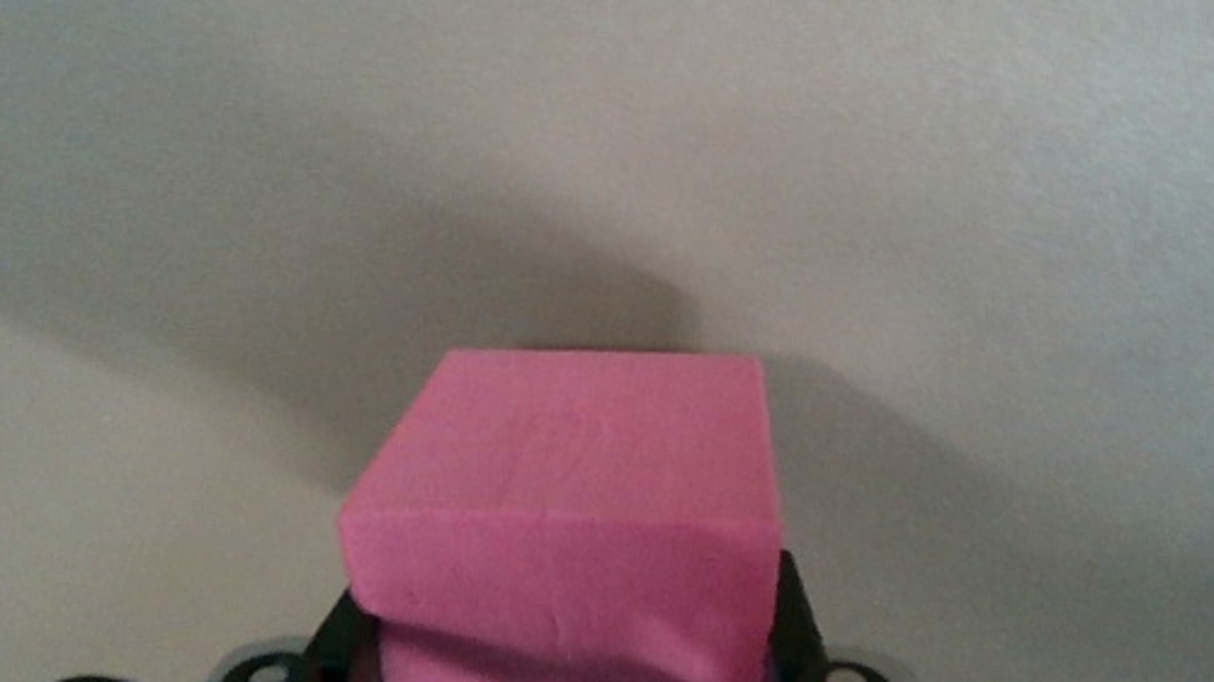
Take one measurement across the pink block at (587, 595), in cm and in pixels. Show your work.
Real size ~ 5.8 cm
Edge pixels: (355, 595), (773, 595)
Size in pixels = 773 - 355 = 418 px
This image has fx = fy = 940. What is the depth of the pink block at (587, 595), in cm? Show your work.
Distance = focal length * real size / size in pixels = 940 * 5.8 / 418 = 13.0 cm
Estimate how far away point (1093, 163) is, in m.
0.181
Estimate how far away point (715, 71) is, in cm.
18.3
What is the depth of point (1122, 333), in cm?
19.1
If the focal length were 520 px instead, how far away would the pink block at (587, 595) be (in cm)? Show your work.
Distance = focal length * real size / size in pixels = 520 * 5.8 / 418 = 7.2 cm
